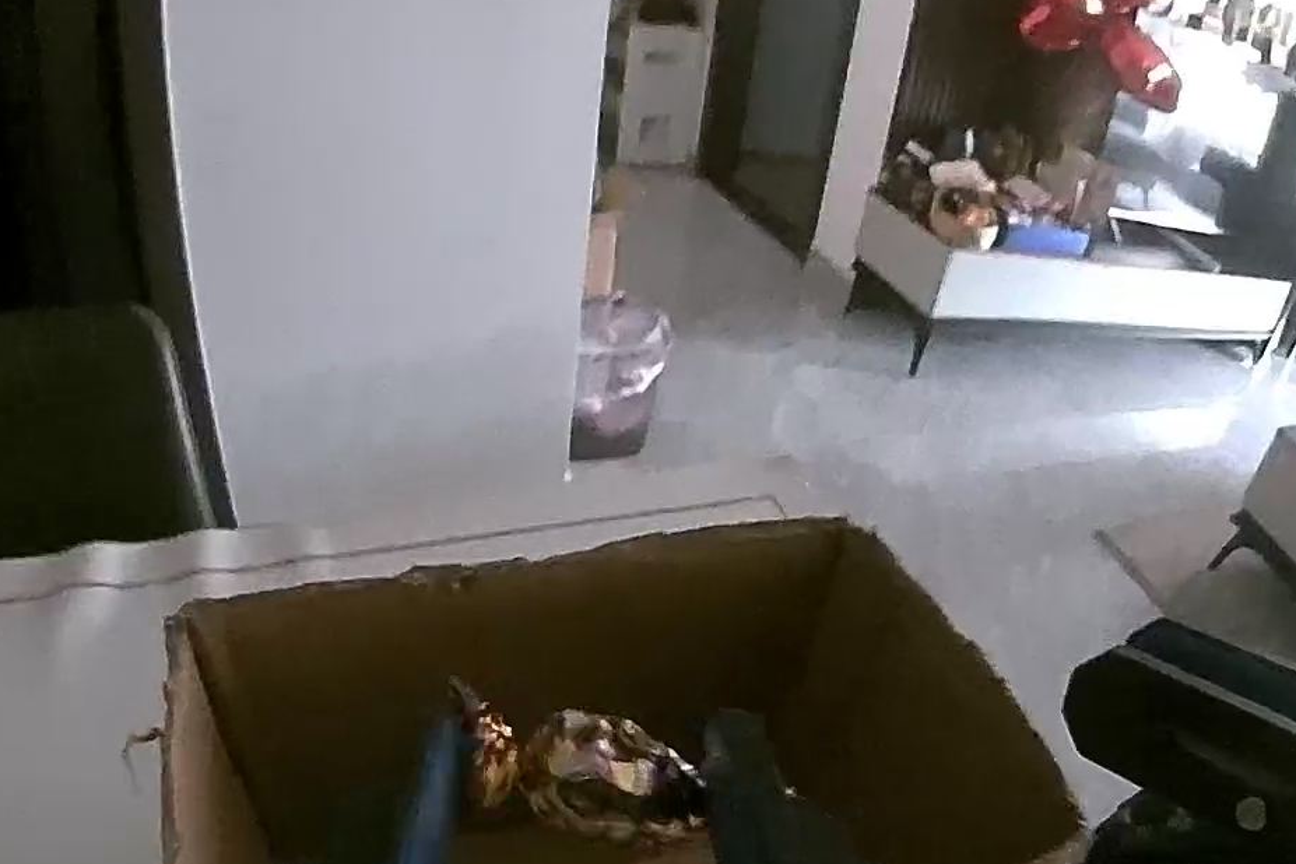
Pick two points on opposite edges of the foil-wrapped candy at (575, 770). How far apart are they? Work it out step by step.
True size ≈ 1.7 cm
Edge pixels: (564, 826), (588, 713)
Size in the image = √((588 − 564)² + (826 − 713)²) = 116 px
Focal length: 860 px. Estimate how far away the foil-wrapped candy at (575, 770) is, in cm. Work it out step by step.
Depth = focal length × true size ÷ size in the image = 860 × 1.7 ÷ 116 = 12.6 cm
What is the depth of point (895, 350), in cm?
227.4
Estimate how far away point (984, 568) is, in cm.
161.7
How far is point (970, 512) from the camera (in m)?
1.755
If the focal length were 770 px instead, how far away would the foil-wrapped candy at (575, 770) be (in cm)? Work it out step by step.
Depth = focal length × true size ÷ size in the image = 770 × 1.7 ÷ 116 = 11.3 cm
